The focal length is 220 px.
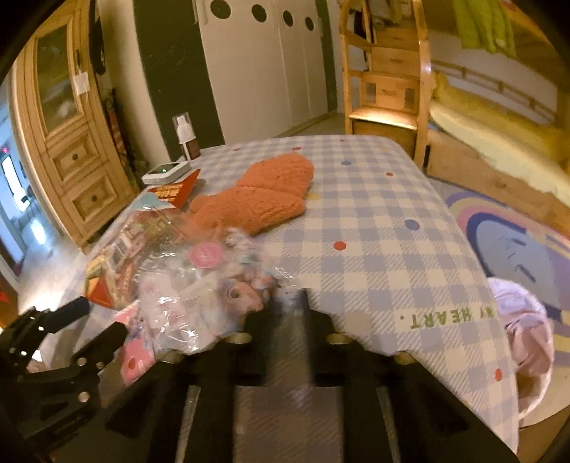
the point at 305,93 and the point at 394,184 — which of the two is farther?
the point at 305,93

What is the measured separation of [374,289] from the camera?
0.426 ft

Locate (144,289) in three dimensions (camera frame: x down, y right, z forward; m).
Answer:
(0.031, -0.094, 0.119)

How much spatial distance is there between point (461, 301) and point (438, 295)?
0.020 m

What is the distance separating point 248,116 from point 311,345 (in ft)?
4.905

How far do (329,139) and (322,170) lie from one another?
5.25 inches

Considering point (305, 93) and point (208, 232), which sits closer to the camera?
point (208, 232)

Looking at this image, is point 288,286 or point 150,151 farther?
point 150,151

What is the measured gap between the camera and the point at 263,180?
0.197 m

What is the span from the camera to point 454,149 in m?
0.825

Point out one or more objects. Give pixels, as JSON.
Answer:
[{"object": "clear toy packet", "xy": [200, 285]}]

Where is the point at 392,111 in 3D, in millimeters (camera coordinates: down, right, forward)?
(-867, 691, 1150)

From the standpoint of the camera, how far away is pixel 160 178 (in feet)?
0.969

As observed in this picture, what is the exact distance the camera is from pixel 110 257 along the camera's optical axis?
0.151 metres

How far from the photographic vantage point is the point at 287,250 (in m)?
0.165

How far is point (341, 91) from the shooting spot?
82.91 inches

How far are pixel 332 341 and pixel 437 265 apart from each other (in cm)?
10.9

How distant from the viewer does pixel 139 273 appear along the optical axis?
142 millimetres
